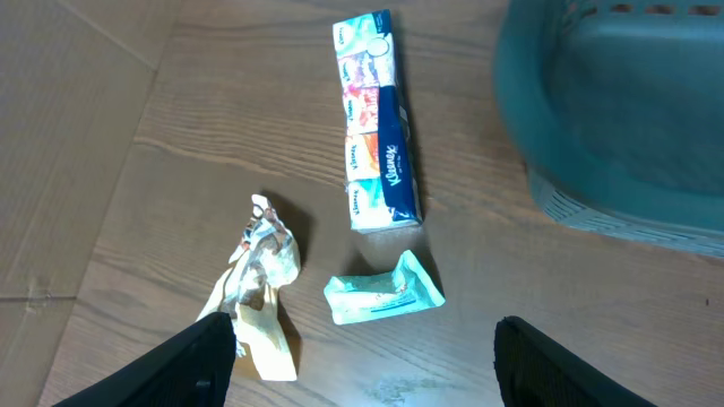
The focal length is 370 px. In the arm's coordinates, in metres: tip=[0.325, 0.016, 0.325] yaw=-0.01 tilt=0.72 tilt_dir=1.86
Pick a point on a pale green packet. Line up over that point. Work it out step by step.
Pale green packet: pixel (396, 293)
Going straight down, the gripper lands at: (438, 300)
Error right in the picture ≈ -0.040 m
Error up in the picture ≈ 0.008 m
Picture right, in the arm's axes = (cos(yaw), sin(yaw)) = (cos(-0.01), sin(-0.01)) = (1.000, -0.010)
Picture up, in the arm's axes = (-sin(yaw), cos(yaw)) = (0.010, 1.000)
Move = error right × picture right + error up × picture up = -0.040 × (1.000, -0.010) + 0.008 × (0.010, 1.000) = (-0.040, 0.008) m
Goal = tip + move = (0.325, 0.016) + (-0.040, 0.008) = (0.285, 0.024) m
Distance to move = √((-0.040)² + 0.008²) = 0.041 m
Lined up before the move (within 0.02 m)? 0.041 ≥ 0.02, so no
